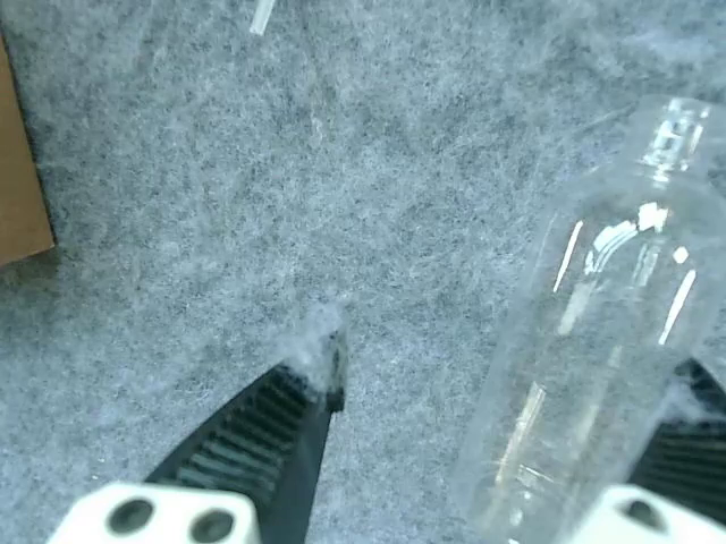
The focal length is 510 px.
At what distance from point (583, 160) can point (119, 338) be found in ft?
0.489

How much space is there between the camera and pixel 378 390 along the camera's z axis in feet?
0.523

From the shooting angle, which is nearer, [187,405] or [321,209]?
[321,209]

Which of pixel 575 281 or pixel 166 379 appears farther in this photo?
pixel 166 379

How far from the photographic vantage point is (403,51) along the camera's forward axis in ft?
0.430

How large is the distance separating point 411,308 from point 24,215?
0.114 m

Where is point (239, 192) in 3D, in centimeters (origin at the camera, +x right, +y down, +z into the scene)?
(-3.5, -2.3, 14.8)

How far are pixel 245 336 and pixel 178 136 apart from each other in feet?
0.204

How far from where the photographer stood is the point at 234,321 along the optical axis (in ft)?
0.524

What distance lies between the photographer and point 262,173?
0.476 ft

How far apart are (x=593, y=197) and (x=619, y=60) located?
0.110 feet

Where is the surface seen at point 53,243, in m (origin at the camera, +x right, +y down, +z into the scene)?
(-0.095, -0.009, 0.159)

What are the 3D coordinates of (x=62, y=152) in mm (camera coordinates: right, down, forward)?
(-88, -35, 152)

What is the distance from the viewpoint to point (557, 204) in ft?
0.448

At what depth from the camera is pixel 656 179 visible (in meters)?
0.131

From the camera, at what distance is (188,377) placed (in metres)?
0.168

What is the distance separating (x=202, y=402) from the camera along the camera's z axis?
170 mm

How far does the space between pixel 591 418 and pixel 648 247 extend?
5.3 centimetres

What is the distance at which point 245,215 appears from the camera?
0.149 m

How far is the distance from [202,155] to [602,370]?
0.426ft
